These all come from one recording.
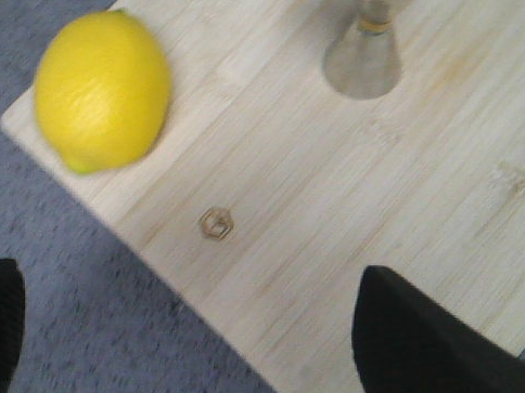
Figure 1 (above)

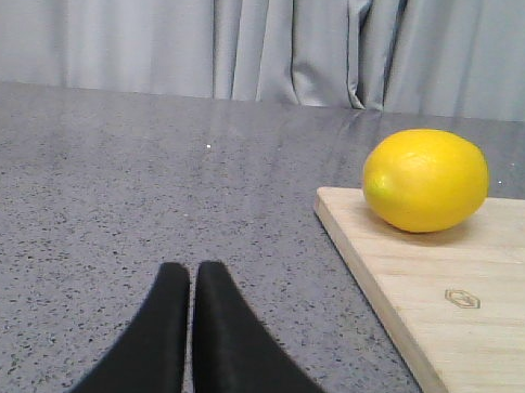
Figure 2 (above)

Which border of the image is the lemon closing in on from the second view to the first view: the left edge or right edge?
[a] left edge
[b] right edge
a
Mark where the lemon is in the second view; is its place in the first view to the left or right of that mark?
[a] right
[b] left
b
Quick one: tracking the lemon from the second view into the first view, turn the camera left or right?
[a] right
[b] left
b
